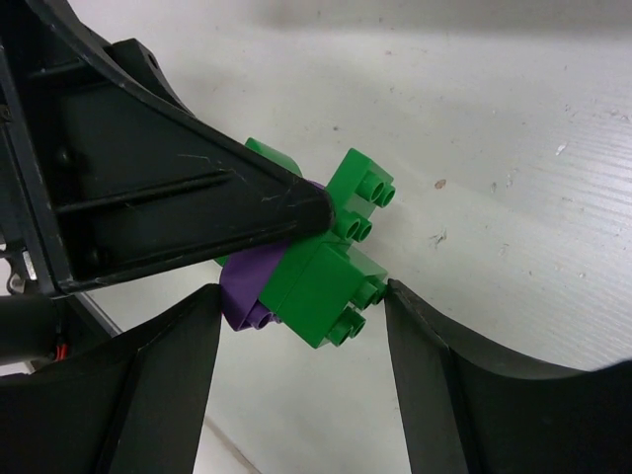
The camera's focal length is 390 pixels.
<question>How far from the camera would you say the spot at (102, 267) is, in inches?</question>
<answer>4.7 in</answer>
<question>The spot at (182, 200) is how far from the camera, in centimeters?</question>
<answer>12.1 cm</answer>
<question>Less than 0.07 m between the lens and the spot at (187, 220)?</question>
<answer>no</answer>
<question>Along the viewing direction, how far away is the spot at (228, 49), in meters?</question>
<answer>0.275 m</answer>
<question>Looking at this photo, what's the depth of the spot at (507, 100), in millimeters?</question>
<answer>176 mm</answer>
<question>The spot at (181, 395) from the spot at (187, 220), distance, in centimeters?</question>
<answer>5.1 cm</answer>
